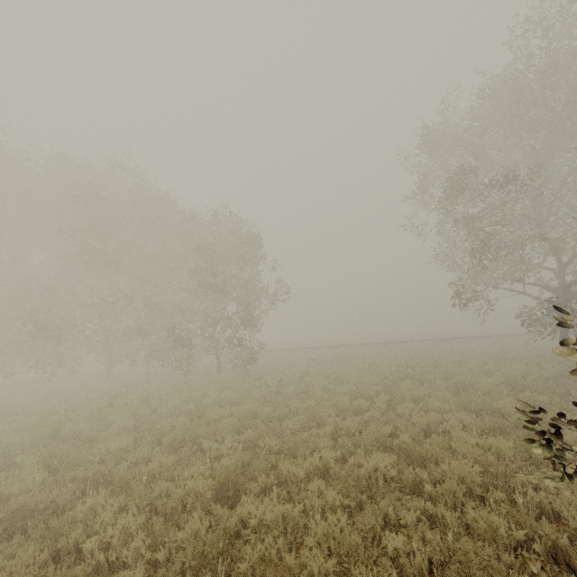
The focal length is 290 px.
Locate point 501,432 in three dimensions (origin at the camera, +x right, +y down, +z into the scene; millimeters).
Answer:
(5780, 3898, 7820)

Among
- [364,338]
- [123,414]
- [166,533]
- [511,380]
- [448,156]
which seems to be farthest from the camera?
[364,338]

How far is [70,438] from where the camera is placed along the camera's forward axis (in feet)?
29.6

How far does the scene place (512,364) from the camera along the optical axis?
16.0 metres

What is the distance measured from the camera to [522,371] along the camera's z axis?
14805 mm

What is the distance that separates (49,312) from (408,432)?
73.0 ft

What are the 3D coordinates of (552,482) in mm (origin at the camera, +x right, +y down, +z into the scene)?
(2805, 2066, 3068)

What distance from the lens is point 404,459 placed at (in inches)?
245

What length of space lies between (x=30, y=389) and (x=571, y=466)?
23400 millimetres

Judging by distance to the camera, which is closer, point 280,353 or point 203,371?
point 203,371

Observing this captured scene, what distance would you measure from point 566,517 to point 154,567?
20.3 feet

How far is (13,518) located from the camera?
506 centimetres

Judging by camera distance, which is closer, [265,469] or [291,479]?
[291,479]

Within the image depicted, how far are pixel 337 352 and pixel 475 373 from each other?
15197mm

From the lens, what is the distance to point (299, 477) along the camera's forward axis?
233 inches

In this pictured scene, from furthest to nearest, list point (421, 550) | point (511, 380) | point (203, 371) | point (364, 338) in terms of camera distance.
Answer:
point (364, 338) → point (203, 371) → point (511, 380) → point (421, 550)

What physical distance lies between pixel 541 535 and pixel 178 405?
1154 cm

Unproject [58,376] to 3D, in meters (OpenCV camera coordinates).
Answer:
(-19.04, 7.26, 23.84)

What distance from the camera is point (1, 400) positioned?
16.2 metres

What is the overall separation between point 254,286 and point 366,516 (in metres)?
18.7

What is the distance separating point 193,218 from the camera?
20.0 meters

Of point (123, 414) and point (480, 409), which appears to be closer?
point (480, 409)

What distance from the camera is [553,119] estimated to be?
44.8ft
